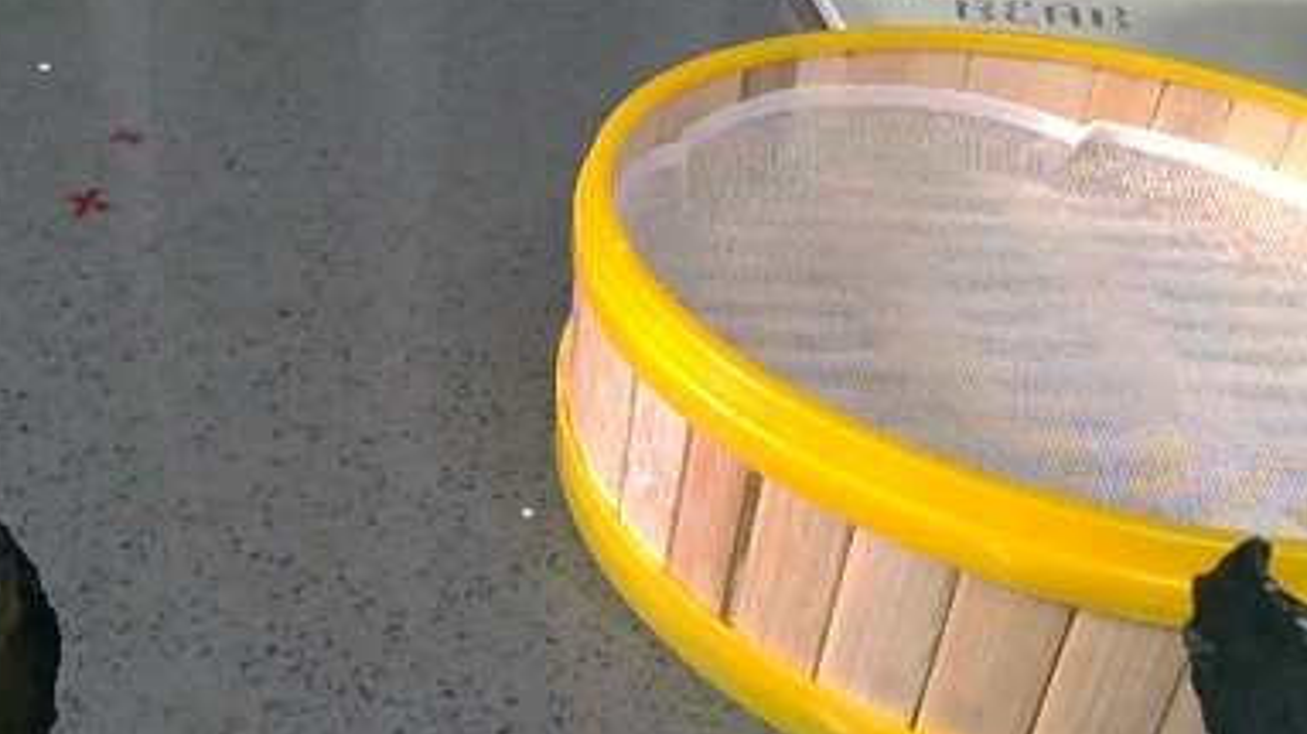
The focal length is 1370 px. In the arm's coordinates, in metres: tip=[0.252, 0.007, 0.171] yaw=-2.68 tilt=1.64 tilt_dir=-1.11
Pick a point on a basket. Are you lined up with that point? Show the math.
Basket: pixel (950, 623)
Where the gripper would land if lowered straight down: below the image
Offset right in the image ≈ 0.067 m
Offset up in the image ≈ 0.092 m
Image right, in the arm's axes = (cos(yaw), sin(yaw)) = (cos(-2.68), sin(-2.68)) = (-0.895, -0.445)
Image up, in the arm's axes = (-sin(yaw), cos(yaw)) = (0.445, -0.895)
Move = offset right · image right + offset up · image up = 0.067 · (-0.895, -0.445) + 0.092 · (0.445, -0.895) = (-0.019, -0.112) m
New position = tip + move = (0.252, 0.007) + (-0.019, -0.112) = (0.233, -0.105) m
Distance to move = √((-0.019)² + (-0.112)²) = 0.114 m
Lined up (within 0.02 m)? 0.114 ≥ 0.02, so no
